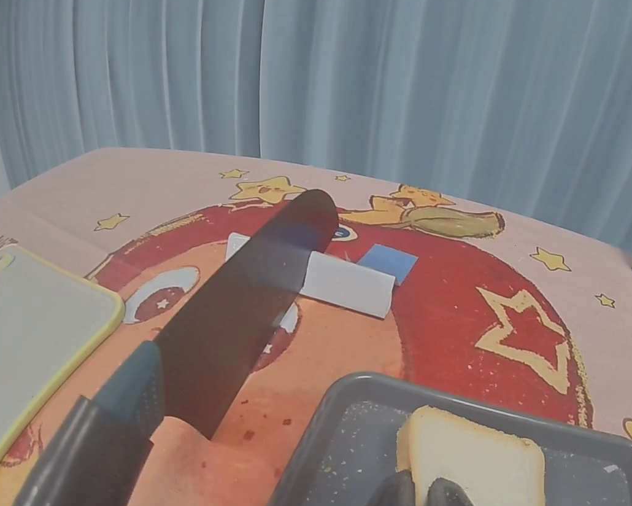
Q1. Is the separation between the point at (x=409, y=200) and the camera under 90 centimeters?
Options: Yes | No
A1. Yes

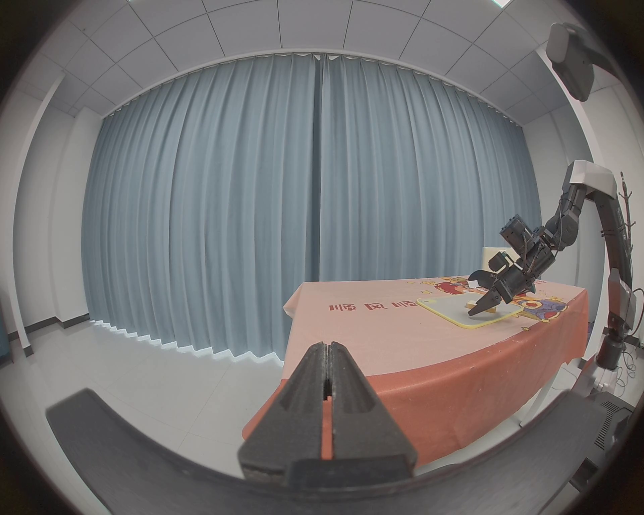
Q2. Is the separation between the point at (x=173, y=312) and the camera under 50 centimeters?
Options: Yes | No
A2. No

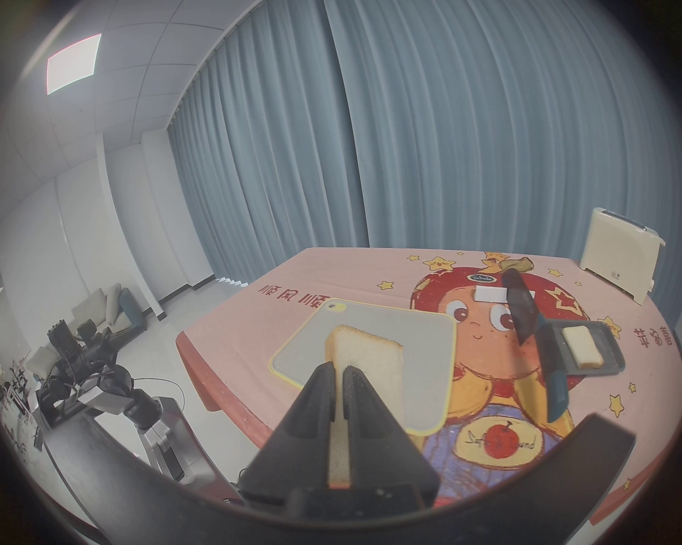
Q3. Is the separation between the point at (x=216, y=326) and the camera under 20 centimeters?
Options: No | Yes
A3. No

